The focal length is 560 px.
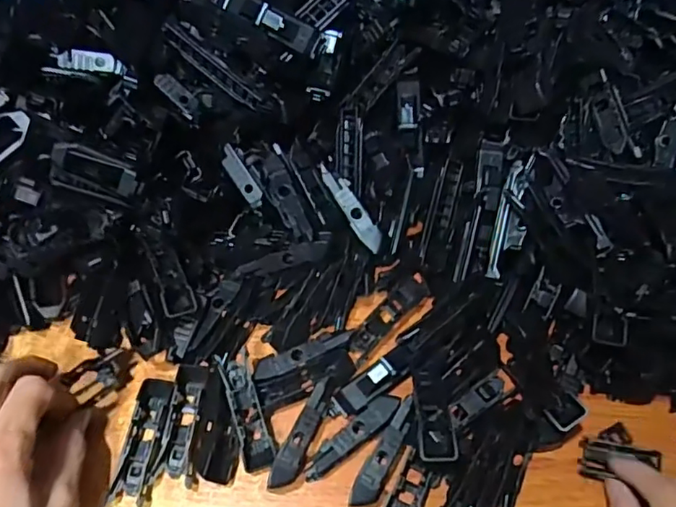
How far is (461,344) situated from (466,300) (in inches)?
1.08

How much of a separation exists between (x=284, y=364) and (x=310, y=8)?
217 millimetres

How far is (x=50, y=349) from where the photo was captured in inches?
13.83

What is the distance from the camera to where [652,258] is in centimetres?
33.1

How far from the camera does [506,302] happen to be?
35.6cm

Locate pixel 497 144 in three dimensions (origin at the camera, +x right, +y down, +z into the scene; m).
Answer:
(0.107, -0.073, 0.375)

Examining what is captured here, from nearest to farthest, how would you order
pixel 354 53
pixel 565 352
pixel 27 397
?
pixel 27 397, pixel 565 352, pixel 354 53

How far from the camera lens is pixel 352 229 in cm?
35.8

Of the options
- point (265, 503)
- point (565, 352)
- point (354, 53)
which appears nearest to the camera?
point (265, 503)

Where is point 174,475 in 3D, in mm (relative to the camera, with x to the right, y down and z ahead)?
(-91, 124, 313)

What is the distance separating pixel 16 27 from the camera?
31.7cm

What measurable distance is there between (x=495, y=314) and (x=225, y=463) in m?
0.185

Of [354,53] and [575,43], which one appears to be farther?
[354,53]

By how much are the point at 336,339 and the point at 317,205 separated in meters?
0.085

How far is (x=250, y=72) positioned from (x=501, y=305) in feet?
0.703

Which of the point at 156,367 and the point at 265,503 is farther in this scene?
the point at 156,367

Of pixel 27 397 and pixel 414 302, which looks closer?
pixel 27 397

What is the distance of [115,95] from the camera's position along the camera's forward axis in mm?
318

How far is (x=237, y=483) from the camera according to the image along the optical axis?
0.315 meters

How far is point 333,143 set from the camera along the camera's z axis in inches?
14.89

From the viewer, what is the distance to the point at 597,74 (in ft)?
1.142

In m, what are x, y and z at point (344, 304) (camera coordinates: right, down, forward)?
(0.004, 0.033, 0.361)

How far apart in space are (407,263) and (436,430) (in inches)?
4.64
